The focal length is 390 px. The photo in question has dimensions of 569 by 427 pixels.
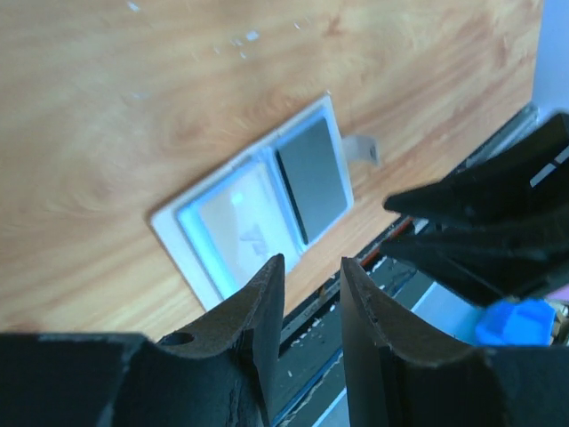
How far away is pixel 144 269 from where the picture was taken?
8.82 inches

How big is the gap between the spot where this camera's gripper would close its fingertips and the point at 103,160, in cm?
11.7

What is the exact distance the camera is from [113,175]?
0.199 m

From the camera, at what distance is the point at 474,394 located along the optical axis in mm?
34

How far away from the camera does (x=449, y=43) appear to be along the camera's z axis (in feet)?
1.301

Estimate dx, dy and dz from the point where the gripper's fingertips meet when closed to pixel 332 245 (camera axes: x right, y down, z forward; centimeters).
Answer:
(3.3, 1.0, 19.4)

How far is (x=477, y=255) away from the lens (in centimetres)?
22.2

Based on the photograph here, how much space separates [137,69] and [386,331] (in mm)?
177

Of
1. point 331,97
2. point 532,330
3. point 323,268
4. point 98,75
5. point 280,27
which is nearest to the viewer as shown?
point 98,75

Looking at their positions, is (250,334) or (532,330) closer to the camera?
(250,334)

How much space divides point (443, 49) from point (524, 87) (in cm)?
31.8

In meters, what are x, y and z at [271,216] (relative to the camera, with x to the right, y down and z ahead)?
(-0.008, 0.002, 0.270)

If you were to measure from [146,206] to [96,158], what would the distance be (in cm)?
3.6

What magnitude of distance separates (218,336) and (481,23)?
502mm

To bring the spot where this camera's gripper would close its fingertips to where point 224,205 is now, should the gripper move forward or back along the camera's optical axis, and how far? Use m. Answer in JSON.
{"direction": "forward", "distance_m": 0.092}

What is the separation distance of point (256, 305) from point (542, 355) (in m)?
0.070

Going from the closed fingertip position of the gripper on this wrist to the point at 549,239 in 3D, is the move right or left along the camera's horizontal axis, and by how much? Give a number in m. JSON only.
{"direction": "right", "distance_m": 0.119}

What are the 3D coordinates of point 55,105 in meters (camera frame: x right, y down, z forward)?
(-0.099, -0.047, 0.175)

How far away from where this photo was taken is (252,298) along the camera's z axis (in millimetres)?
99

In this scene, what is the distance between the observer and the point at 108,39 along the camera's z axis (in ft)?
0.599

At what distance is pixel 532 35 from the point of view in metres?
0.569

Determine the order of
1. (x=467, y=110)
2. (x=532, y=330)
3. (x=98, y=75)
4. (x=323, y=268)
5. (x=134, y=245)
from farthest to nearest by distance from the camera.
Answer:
(x=532, y=330)
(x=467, y=110)
(x=323, y=268)
(x=134, y=245)
(x=98, y=75)

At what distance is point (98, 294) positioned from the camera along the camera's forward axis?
0.210m

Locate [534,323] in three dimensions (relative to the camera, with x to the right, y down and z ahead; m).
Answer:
(0.539, 0.237, 0.778)

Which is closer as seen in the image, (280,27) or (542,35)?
(280,27)

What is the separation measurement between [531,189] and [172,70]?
8.54 inches
